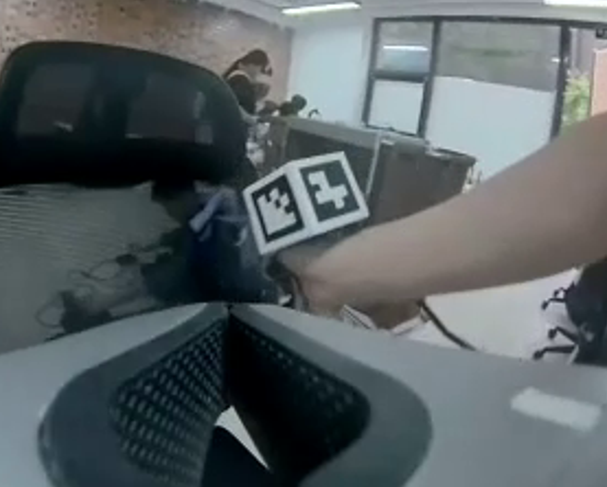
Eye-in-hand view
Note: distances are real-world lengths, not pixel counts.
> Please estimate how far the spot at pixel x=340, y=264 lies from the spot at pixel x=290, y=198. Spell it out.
Eight centimetres.
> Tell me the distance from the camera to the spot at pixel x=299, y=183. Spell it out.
Twenty-nine centimetres.
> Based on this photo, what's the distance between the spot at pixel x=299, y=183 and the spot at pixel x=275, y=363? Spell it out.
Twenty-one centimetres.
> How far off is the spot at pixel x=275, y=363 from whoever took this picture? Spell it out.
Ten centimetres.
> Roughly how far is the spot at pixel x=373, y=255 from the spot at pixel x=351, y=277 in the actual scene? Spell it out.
Three centimetres.
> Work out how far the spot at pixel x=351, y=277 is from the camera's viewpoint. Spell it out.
Thirty-two centimetres.
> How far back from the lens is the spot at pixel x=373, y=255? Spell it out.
Thirty-two centimetres.
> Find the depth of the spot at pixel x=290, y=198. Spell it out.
Thirty centimetres.
